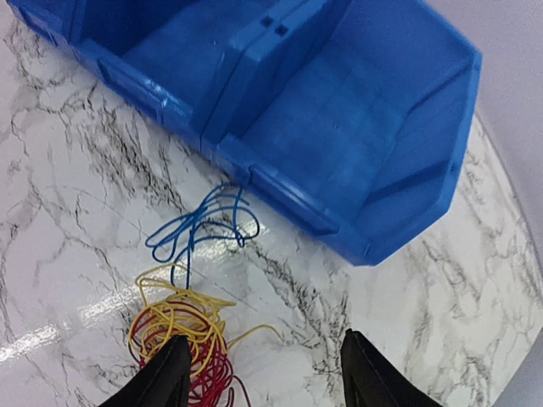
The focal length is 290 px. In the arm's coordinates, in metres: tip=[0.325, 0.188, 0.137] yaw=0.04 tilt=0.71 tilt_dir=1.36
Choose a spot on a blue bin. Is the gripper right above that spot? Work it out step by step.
Blue bin: at (407, 204)
Where the gripper would land: (230, 305)
Offset right in the image ≈ 0.112 m
Offset up in the image ≈ 0.068 m
Image right, in the arm's axes = (cos(yaw), sin(yaw)) = (cos(0.04), sin(0.04)) = (0.999, 0.040)
Image up, in the arm's axes = (-sin(yaw), cos(yaw)) = (-0.040, 0.999)
Move = offset right × image right + offset up × image up = 0.112 × (0.999, 0.040) + 0.068 × (-0.040, 0.999) = (0.109, 0.072) m
New position = tip + move = (0.325, 0.188) + (0.109, 0.072) = (0.434, 0.260) m
Length of the move = √(0.109² + 0.072²) = 0.131 m
Lined up (within 0.02 m)? 0.131 ≥ 0.02, so no
